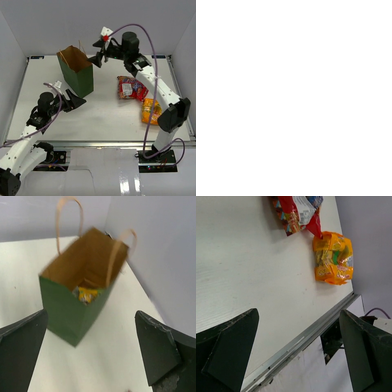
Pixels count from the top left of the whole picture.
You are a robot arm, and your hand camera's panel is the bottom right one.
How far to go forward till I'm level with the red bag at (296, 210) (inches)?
Roughly 11.1 inches.

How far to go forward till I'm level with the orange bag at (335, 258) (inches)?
Roughly 13.2 inches.

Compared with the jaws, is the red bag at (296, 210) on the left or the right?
Left for the red bag at (296, 210).

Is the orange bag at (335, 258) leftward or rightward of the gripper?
Going by the photo, right.

